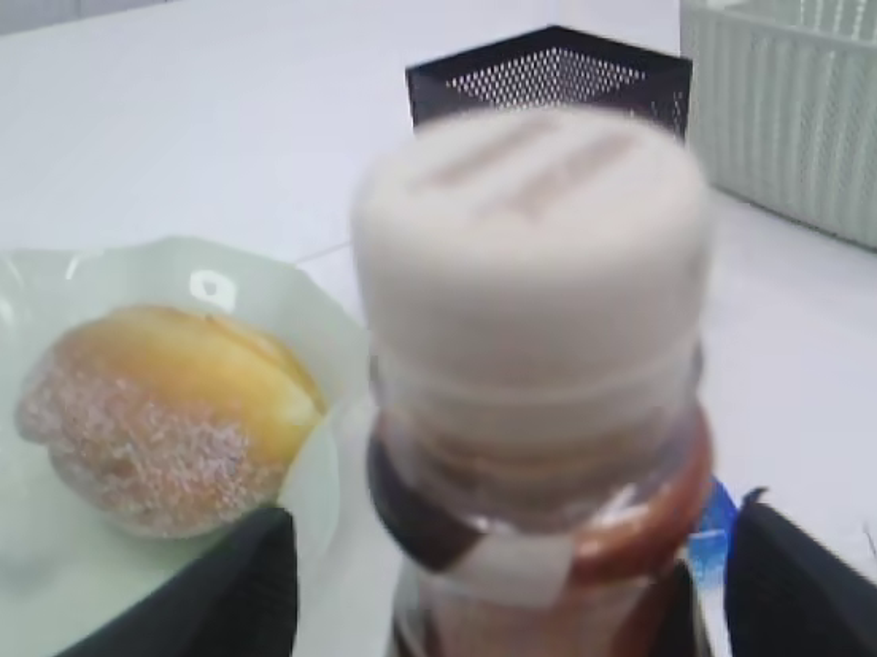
Wrist-cam up/down from the tool axis toward the bottle: up
the plate at pixel (x=67, y=572) left-right relation to gripper: left
end effector approach offset of the bread (cm): 8.7
forward reach from the fingertips to the plate at pixel (x=67, y=572) (cm): 10.1
the plate at pixel (x=67, y=572) vertical displacement from TCP boresight, wrist camera (cm; use signs: + is up): -7.7
